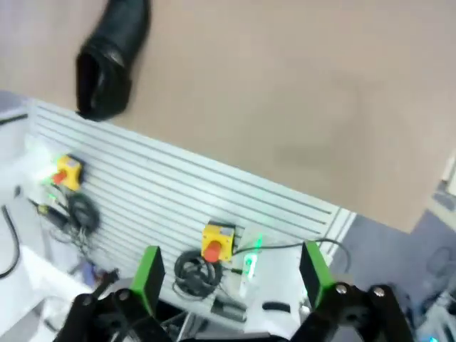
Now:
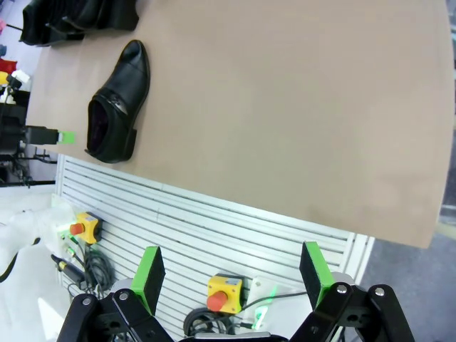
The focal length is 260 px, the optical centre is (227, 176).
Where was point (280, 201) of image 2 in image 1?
[289, 174]
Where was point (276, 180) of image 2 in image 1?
[289, 154]
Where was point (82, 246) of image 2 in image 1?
[63, 191]
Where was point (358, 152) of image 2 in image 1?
[372, 140]
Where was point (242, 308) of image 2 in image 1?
[233, 254]
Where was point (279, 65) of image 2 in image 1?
[309, 34]
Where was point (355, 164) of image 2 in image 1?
[366, 151]
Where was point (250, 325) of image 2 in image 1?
[240, 271]
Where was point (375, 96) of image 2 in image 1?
[399, 90]
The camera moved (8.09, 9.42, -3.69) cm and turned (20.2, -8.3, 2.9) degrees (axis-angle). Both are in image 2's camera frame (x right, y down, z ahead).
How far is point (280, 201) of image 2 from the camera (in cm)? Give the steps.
Match in image 1: (289, 174)
Lens distortion: small
Corrected for the turn = (289, 174) rotated by (-20.2, 8.3, -2.9) degrees = (338, 267)
Parallax in y = 267 − 201 = 66 px
Pixels from centre = 267 − 176 = 91 px
Depth = (focal length × move down − pixels from centre × move ahead) ÷ parallax = (260 × 9.42 − 91 × (-3.69)) ÷ 66 = (2449.2 − (-335.79)) ÷ 66 = 2784.99 ÷ 66 = 42.2 cm
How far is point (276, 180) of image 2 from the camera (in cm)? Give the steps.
Match in image 1: (289, 154)
Lens distortion: small
Corrected for the turn = (289, 154) rotated by (-20.2, 8.3, -2.9) degrees = (335, 244)
Parallax in y = 244 − 180 = 64 px
Pixels from centre = 244 − 176 = 68 px
Depth = (focal length × move down − pixels from centre × move ahead) ÷ parallax = (260 × 9.42 − 68 × (-3.69)) ÷ 64 = (2449.2 − (-250.92)) ÷ 64 = 2700.12 ÷ 64 = 42.2 cm
